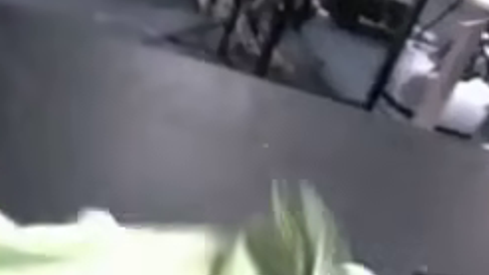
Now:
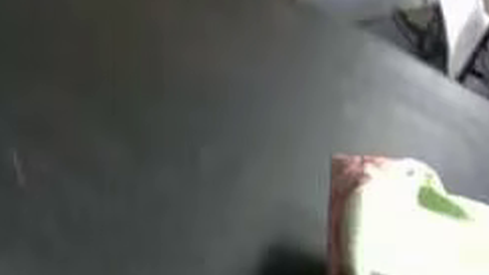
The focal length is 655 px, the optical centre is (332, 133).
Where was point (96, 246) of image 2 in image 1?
out of view
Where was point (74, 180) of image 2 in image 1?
out of view
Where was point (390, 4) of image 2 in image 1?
out of view
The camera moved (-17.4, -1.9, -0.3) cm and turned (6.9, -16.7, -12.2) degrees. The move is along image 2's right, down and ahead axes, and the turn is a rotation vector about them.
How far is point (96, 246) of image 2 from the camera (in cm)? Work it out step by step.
In image 1: out of view, so can't triangulate
Depth by eye ≈ 23.1 cm
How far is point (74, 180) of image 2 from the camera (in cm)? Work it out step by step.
In image 1: out of view, so can't triangulate
Depth by eye ≈ 25.3 cm
